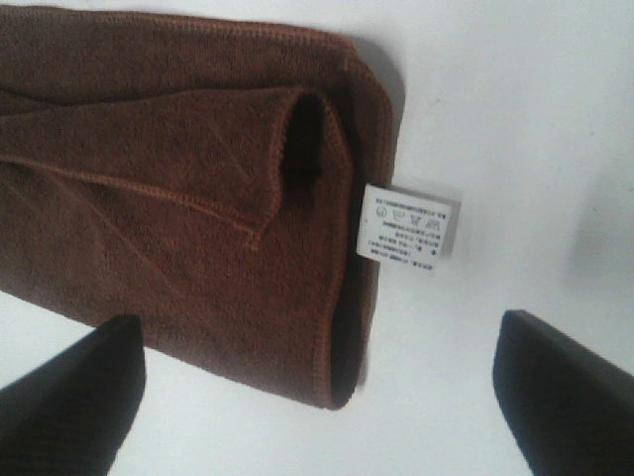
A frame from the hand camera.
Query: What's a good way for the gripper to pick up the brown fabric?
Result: Pinch a raised fold
Query: Between the spot at (70, 406) and the spot at (534, 179), how much farther out is the latter?
Result: Relative to the camera, the spot at (534, 179) is deeper than the spot at (70, 406) by 0.068 m.
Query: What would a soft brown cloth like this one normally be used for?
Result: Drying or wiping things
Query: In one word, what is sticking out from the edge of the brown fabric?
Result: Tag
Query: Which is closer to the camera if you compare the spot at (121, 304) and the small white tag at (408, 231)?
Result: Out of the spot at (121, 304) and the small white tag at (408, 231), closest to the camera is the small white tag at (408, 231).
